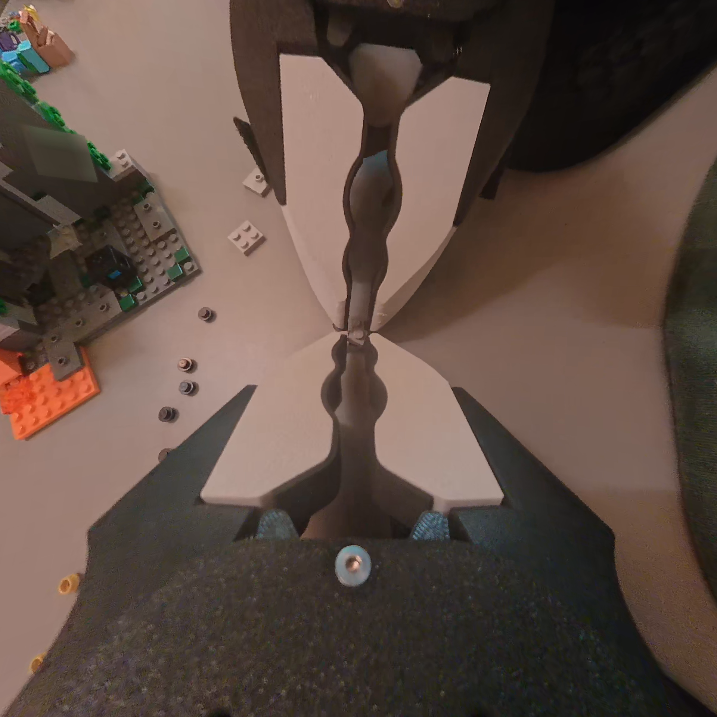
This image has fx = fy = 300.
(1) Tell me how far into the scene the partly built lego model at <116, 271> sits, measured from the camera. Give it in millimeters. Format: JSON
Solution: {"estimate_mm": 167}
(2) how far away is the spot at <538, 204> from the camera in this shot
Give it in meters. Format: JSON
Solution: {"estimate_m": 0.163}
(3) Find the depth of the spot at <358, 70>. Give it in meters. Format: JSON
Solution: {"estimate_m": 0.110}
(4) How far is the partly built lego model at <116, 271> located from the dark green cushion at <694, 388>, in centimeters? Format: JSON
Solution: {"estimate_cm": 28.1}
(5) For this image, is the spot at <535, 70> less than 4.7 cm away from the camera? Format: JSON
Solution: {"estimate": false}
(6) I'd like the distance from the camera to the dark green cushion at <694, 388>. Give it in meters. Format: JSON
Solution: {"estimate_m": 0.121}
